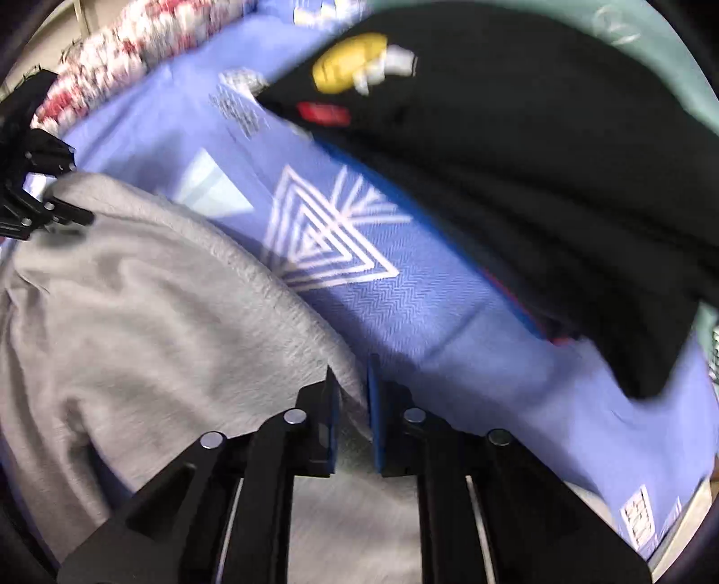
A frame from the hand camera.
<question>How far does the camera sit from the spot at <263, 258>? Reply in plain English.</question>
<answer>That's 160 millimetres.</answer>
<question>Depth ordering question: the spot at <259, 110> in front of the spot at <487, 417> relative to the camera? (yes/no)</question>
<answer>No</answer>
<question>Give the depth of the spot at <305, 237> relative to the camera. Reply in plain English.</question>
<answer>Approximately 161 millimetres.</answer>
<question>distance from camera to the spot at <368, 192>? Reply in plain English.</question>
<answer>The depth is 163 millimetres.</answer>
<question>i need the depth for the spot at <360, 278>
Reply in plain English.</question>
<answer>153 millimetres from the camera.</answer>
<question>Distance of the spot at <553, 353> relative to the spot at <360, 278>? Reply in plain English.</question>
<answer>Looks like 128 millimetres.</answer>
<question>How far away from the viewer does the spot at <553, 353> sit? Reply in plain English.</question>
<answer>That's 135 millimetres.</answer>
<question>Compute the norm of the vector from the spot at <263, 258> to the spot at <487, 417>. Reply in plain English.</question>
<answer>Around 160 millimetres.</answer>
